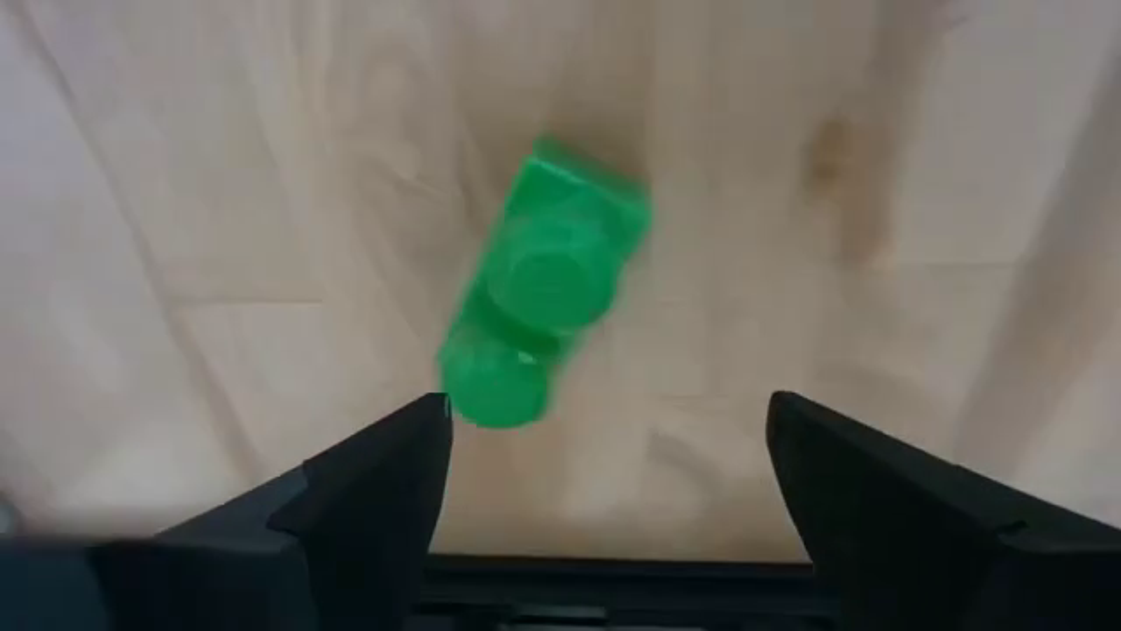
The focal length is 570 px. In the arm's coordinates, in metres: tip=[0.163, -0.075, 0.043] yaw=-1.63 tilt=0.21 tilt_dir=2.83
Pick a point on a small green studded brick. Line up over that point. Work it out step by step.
Small green studded brick: pixel (540, 284)
Going straight down, the gripper lands at: (613, 290)
Gap right in the image ≈ -0.016 m
Gap up in the image ≈ 0.018 m
Image right, in the arm's axes = (cos(yaw), sin(yaw)) = (cos(-1.63), sin(-1.63)) = (-0.059, -0.998)
Image up, in the arm's axes = (-sin(yaw), cos(yaw)) = (0.998, -0.059)
Move = gap right × image right + gap up × image up = -0.016 × (-0.059, -0.998) + 0.018 × (0.998, -0.059) = (0.019, 0.015) m
Goal = tip + move = (0.163, -0.075) + (0.019, 0.015) = (0.182, -0.060) m
Distance to move = √(0.019² + 0.015²) = 0.024 m
Lined up already (within 0.02 m)? 0.024 ≥ 0.02, so no
